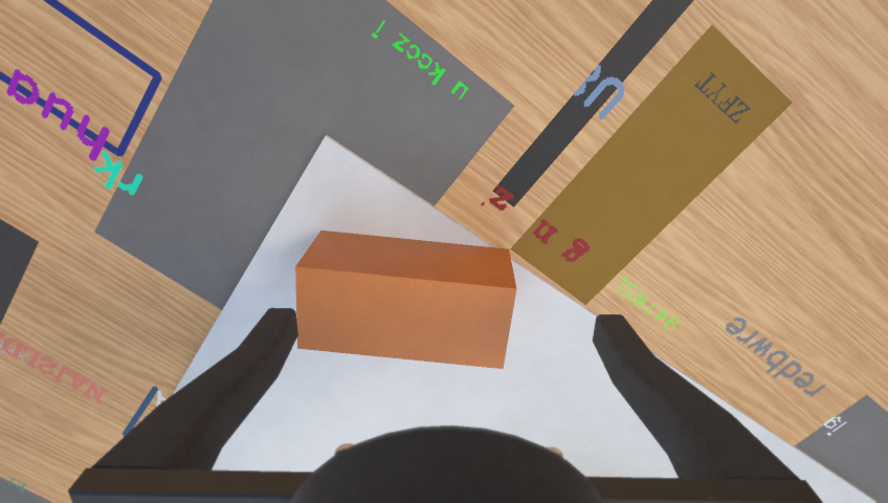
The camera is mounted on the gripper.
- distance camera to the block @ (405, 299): 17.9 cm
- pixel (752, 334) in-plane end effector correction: Right by 13.2 cm, then down by 3.8 cm
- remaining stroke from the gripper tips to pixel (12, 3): 6.5 cm
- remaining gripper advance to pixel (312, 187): 5.9 cm
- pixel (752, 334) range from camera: 22.2 cm
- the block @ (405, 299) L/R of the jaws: Left
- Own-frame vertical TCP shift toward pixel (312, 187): Up
